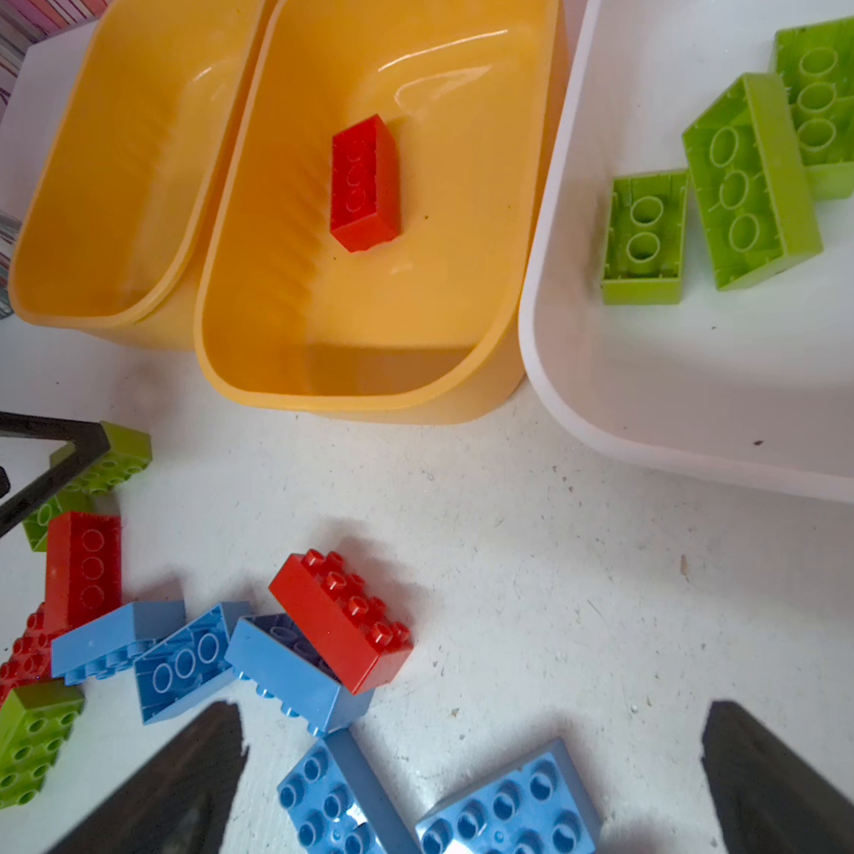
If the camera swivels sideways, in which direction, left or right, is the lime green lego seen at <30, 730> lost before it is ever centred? right
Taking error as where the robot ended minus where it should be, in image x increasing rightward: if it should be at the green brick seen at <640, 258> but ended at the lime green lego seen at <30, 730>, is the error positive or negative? negative
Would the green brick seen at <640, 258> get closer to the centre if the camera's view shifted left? no
